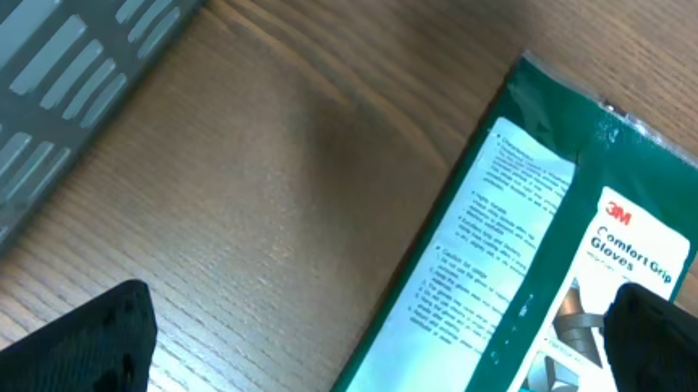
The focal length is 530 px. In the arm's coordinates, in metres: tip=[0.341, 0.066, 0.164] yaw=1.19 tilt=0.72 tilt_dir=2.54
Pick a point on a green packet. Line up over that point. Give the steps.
Green packet: pixel (574, 208)
Spot straight below the gripper: (306, 277)
Error right in the picture ~ 0.139 m
Error up in the picture ~ 0.036 m
Picture right, in the arm's axes = (cos(yaw), sin(yaw)) = (cos(1.19), sin(1.19)) = (0.372, 0.928)
Picture up, in the arm's axes = (-sin(yaw), cos(yaw)) = (-0.928, 0.372)
Move = error right * picture right + error up * picture up = 0.139 * (0.372, 0.928) + 0.036 * (-0.928, 0.372) = (0.018, 0.142) m
Target = tip + move = (0.341, 0.066) + (0.018, 0.142) = (0.359, 0.208) m
Distance to move = sqrt(0.018**2 + 0.142**2) = 0.143 m
Lined up already (within 0.02 m)? 0.143 >= 0.02, so no
